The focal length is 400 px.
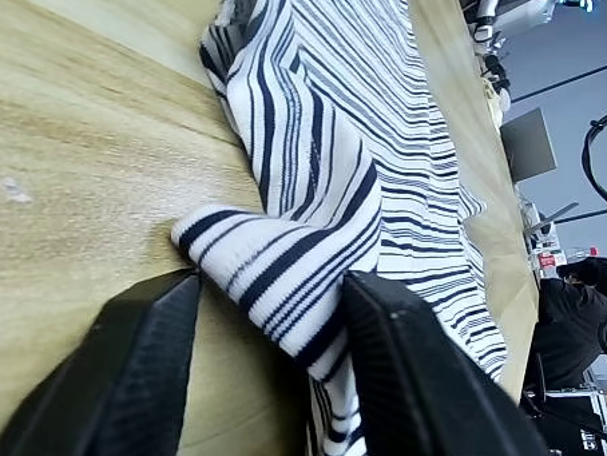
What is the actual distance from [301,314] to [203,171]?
5.1 centimetres

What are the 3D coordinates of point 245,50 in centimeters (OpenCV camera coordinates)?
(-1.8, -5.4, 12.7)

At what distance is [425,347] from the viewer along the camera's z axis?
6.4 cm

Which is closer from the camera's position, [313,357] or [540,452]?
[540,452]

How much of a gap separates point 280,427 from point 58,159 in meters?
0.090

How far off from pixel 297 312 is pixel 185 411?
0.112 ft

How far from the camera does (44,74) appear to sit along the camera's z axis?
3.24 inches

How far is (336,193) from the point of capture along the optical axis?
5.11 inches

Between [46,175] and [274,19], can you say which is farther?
[274,19]

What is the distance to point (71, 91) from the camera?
0.086m

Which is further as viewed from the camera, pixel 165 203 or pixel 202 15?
pixel 202 15

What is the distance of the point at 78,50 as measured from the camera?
0.297 feet

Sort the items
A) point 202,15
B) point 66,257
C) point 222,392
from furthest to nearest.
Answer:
1. point 202,15
2. point 222,392
3. point 66,257

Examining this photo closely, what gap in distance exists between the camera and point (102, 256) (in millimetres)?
82

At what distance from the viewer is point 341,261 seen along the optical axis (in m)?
0.101

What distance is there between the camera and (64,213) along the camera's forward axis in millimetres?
78

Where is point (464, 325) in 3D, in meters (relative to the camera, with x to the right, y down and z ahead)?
(0.120, 0.073, 0.303)

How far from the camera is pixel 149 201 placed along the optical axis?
0.313 feet

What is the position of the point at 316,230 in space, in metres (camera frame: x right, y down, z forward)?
(0.003, 0.001, 0.103)

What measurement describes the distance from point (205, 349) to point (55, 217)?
4.5cm

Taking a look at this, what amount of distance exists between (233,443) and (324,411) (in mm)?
25

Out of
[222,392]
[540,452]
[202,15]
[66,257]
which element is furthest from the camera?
[202,15]
